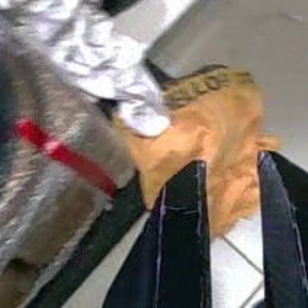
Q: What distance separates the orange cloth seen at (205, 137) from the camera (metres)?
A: 0.701 m
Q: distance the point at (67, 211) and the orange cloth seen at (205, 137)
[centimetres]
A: 20.5 cm
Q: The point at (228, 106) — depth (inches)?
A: 28.2 in
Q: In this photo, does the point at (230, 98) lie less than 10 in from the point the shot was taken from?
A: no
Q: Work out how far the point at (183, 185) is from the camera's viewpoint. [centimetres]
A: 9.8 cm
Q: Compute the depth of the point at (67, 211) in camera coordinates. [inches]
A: 22.6 in
